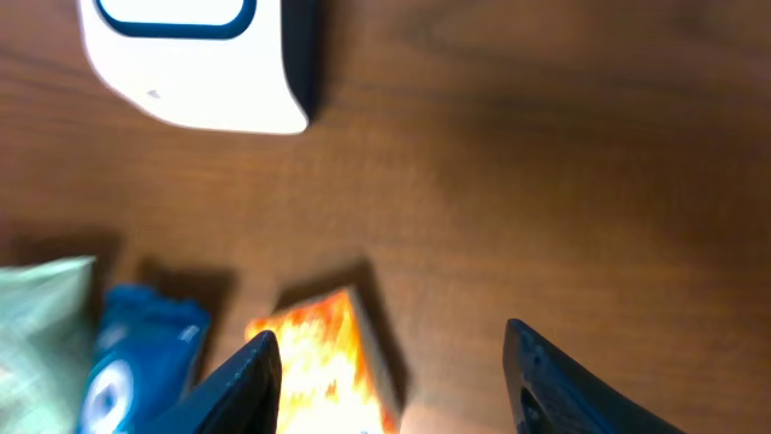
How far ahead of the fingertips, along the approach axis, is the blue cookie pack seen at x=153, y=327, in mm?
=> 82
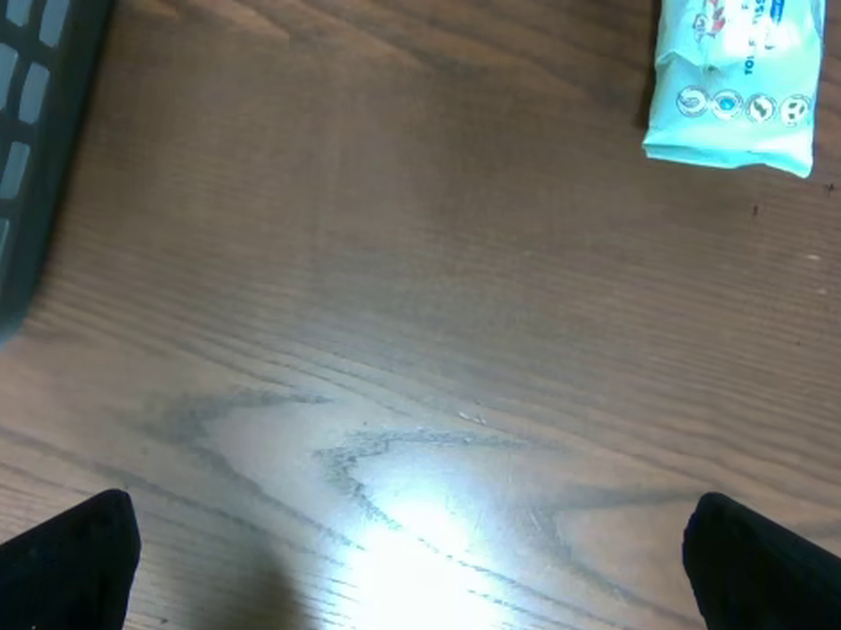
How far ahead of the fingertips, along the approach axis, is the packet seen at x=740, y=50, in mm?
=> 214
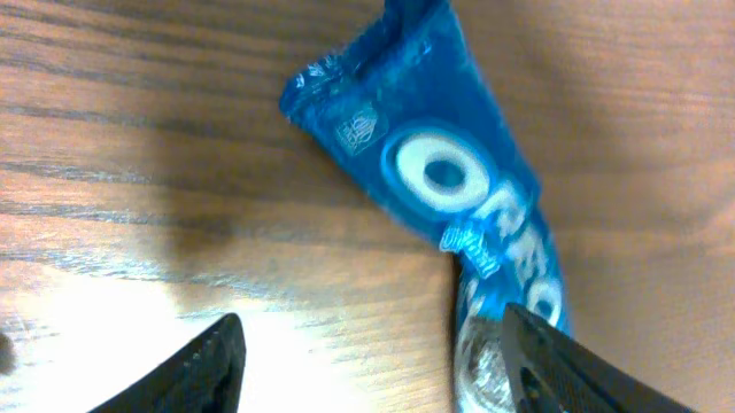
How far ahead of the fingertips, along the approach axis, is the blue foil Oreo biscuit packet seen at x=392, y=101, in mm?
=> 38
